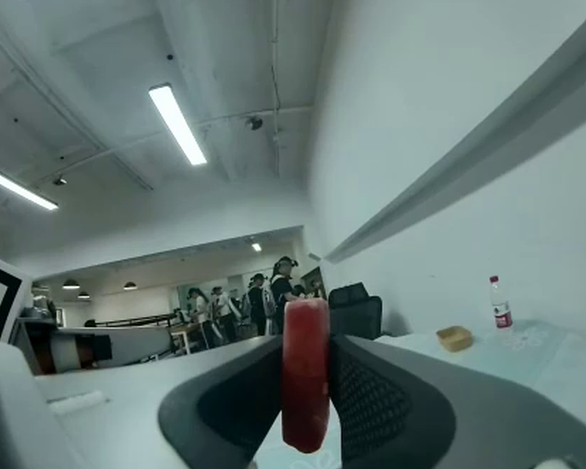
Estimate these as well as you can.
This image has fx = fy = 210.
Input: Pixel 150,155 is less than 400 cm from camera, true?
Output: Yes
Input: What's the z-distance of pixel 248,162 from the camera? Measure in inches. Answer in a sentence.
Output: The depth of pixel 248,162 is 136.9 in.
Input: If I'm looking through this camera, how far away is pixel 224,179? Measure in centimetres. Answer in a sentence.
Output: Seen from the camera, pixel 224,179 lies at a depth of 377.2 cm.
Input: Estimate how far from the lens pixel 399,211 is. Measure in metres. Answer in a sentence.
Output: The distance from the camera to pixel 399,211 is 1.367 m.
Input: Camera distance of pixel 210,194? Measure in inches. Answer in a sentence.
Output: Pixel 210,194 appears at a camera distance of 145.2 in.
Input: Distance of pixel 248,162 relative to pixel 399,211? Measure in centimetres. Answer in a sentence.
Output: Pixel 399,211 and pixel 248,162 are 278.7 cm apart.
